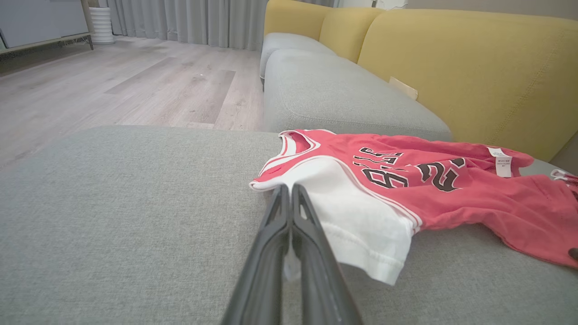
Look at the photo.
> Determine whether the yellow backrest located at (451, 67) is positioned at a distance of less than 30 centimeters from the camera.
no
> Which one is closer to the lens, the point at (419, 159) or the point at (171, 63), in this image? Answer in a sentence.
Pretty sure it's the point at (419, 159).
> For this image, is the point at (273, 141) less than 17 centimeters away from the camera?
no
> What's the length of the vector from the point at (480, 200) to the point at (171, 63)? Tell me briefly.
252.4 centimeters
> How far away does the point at (45, 237) sit from the point where this was shot? Tell me briefly.
Roughly 17.6 centimeters from the viewpoint.
> Would you say the point at (63, 34) lies more than 100 centimeters from where the camera is?
yes
> Measure how far the point at (212, 107) and the yellow backrest located at (451, 67) are from each other. Tell me briefly.
Approximately 121.2 centimeters.
> If I drew a straight line from the point at (63, 34) to the point at (45, 237), how long would it be? Answer in a sentence.
My estimate is 264.1 centimeters.
